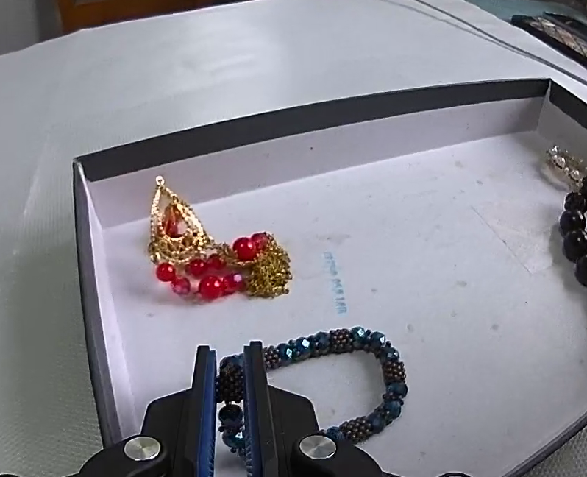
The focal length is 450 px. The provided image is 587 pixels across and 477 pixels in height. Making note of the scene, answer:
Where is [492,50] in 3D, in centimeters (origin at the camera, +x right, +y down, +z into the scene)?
(20.5, -18.7, 39.8)

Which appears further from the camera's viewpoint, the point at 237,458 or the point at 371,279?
the point at 371,279

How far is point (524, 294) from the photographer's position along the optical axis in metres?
0.175

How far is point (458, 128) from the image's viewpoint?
0.817 feet

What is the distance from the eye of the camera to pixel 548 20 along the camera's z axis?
19.87 inches

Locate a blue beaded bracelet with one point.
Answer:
(368,352)

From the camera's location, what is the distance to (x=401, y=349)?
15.6cm

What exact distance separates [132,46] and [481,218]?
1.096 ft

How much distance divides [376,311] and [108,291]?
104 mm

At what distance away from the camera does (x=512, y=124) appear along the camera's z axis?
26.7 cm

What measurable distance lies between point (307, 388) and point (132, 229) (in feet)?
0.349

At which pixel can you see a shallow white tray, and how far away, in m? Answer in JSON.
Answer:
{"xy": [468, 91], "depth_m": 0.236}

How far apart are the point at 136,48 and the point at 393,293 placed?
326mm

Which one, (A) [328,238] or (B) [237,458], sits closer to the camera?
(B) [237,458]

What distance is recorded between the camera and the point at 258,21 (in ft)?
1.363

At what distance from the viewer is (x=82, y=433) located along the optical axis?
12.8 cm

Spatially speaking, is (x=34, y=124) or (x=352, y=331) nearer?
(x=352, y=331)

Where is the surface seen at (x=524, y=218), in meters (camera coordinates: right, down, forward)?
(0.119, -0.011, 0.211)

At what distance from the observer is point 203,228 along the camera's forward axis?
197 mm
